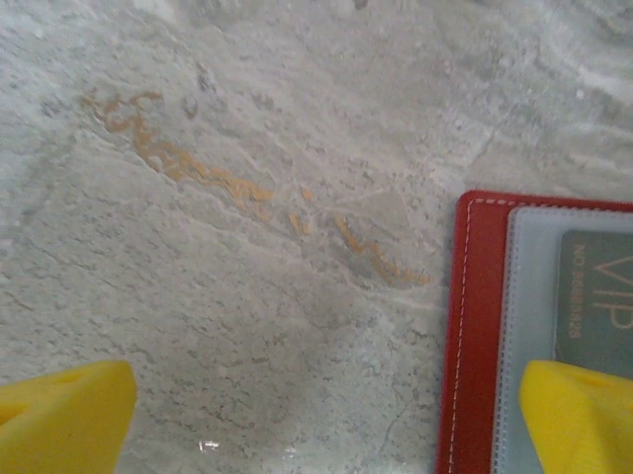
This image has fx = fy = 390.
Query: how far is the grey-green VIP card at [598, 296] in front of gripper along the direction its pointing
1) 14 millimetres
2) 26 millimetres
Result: 2
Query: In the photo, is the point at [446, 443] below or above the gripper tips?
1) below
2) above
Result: 1
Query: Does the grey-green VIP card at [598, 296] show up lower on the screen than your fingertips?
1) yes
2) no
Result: 2
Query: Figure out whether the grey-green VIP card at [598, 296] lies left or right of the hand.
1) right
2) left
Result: 1
